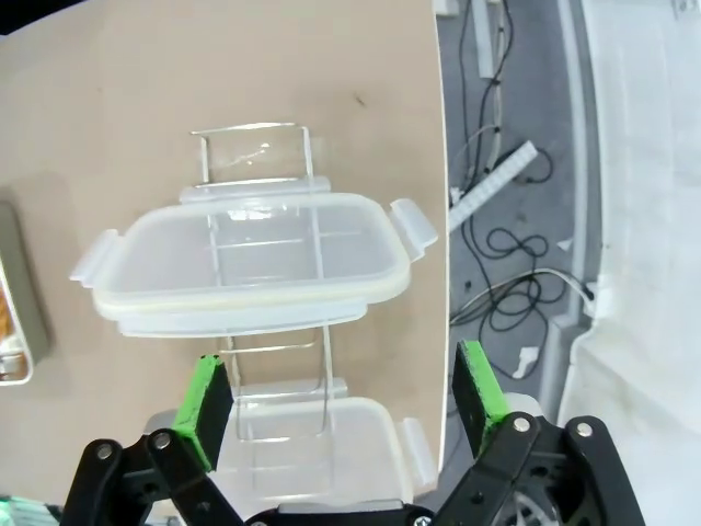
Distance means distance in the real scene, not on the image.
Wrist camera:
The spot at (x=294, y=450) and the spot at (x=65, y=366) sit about 26.4 cm from each other.
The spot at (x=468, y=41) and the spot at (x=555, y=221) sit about 75.8 cm from each other.
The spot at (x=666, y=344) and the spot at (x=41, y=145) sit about 153.6 cm from each other.
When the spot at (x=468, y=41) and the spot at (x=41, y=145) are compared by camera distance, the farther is the spot at (x=468, y=41).
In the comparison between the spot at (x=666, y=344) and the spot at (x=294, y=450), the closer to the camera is the spot at (x=294, y=450).
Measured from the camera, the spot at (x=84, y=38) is 26.9 cm away.
